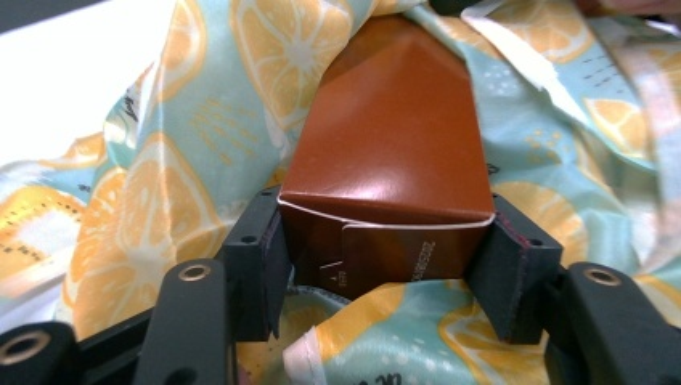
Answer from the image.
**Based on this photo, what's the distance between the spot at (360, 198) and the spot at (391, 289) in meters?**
0.024 metres

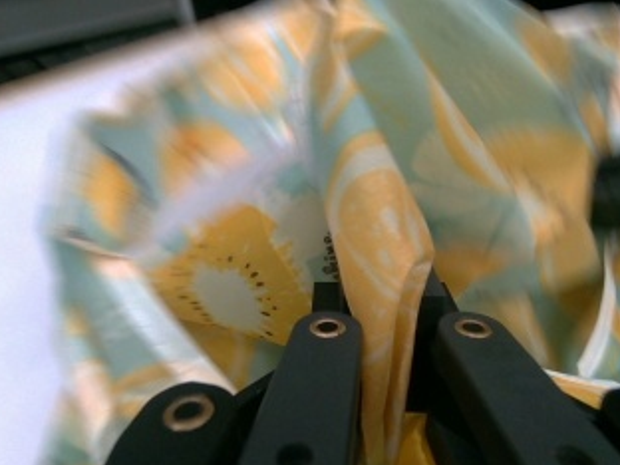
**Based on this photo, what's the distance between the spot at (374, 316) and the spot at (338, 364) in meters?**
0.019 metres

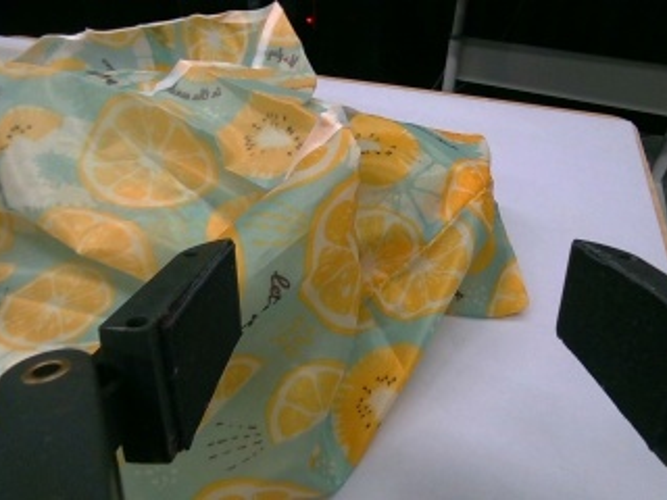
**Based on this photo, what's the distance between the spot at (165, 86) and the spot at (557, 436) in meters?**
0.218 metres

